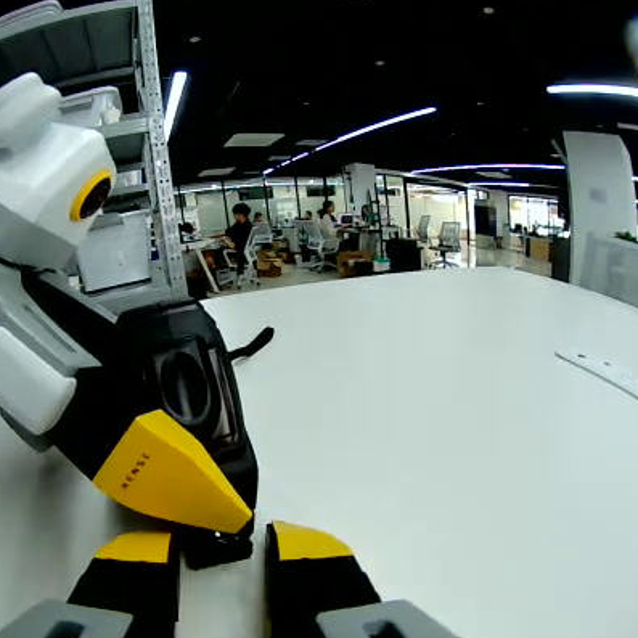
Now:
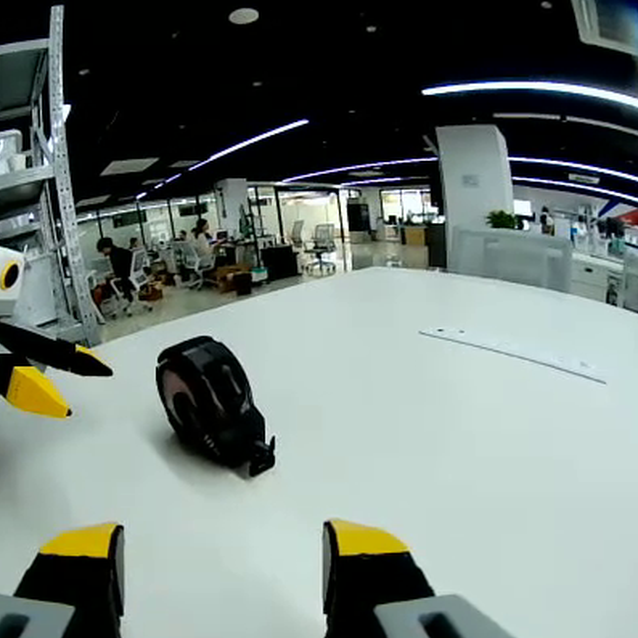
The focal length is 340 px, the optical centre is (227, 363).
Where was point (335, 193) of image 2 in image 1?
[463, 192]
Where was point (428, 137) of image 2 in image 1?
[556, 141]
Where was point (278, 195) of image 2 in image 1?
[407, 186]
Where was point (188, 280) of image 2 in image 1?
[309, 261]
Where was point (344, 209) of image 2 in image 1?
[472, 210]
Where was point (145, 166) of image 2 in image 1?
[270, 141]
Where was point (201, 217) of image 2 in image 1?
[328, 199]
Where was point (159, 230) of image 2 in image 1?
[286, 208]
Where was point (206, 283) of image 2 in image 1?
[326, 266]
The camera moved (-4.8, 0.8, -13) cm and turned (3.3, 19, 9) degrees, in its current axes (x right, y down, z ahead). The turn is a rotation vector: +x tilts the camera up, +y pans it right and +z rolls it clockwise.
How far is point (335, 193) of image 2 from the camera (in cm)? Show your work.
In image 1: (463, 192)
Lens distortion: too large to triangulate
Depth by eye ≈ 489.8 cm
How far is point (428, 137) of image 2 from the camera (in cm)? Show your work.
In image 1: (556, 141)
Lens distortion: too large to triangulate
Depth by eye ≈ 366.8 cm
